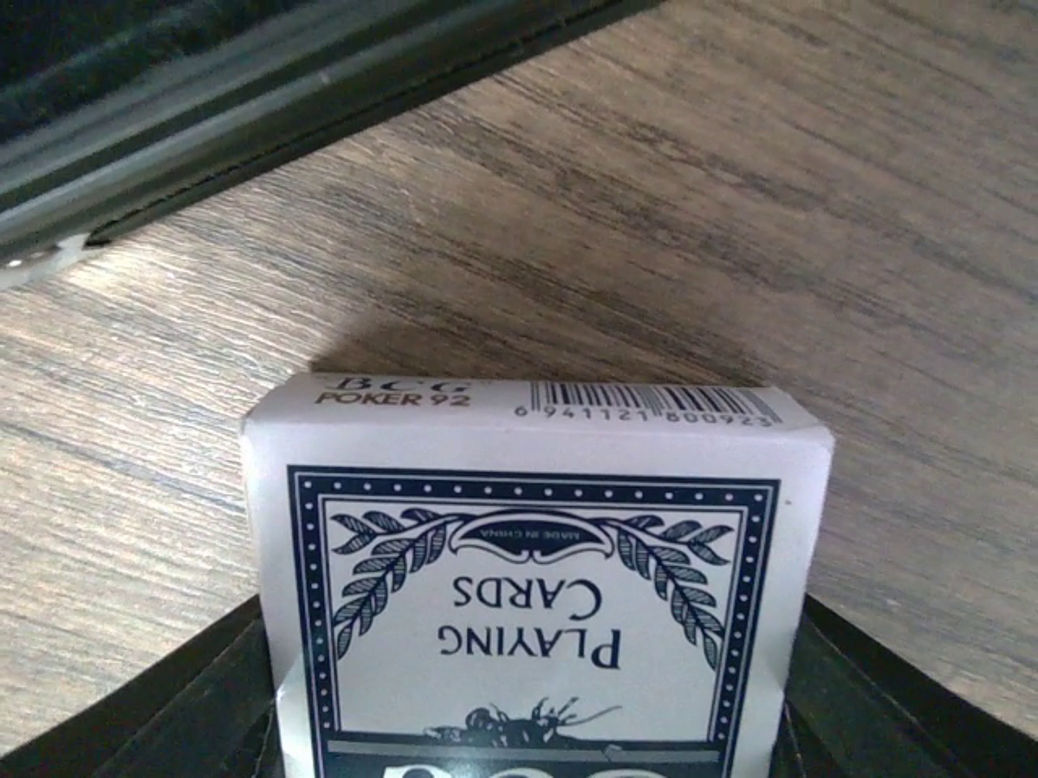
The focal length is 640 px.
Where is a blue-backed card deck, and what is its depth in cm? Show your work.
Position in the image: (539, 579)
Edge pixels: (261, 576), (805, 576)
Span in pixels = 805 - 261 = 544 px
True span: about 6.3 cm
Depth = focal length * true span / span in pixels = 640 * 6.3 / 544 = 7.4 cm
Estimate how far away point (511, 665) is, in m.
0.075
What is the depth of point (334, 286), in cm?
8.3
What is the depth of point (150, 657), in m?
0.101
